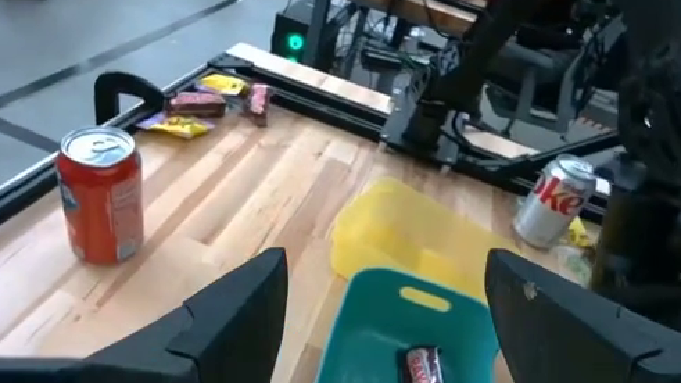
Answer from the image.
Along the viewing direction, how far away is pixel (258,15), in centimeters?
360.1

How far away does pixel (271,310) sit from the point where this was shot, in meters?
0.089

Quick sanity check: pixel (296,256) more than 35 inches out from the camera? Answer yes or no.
no

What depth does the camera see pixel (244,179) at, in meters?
0.586

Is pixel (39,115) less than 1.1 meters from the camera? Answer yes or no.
no

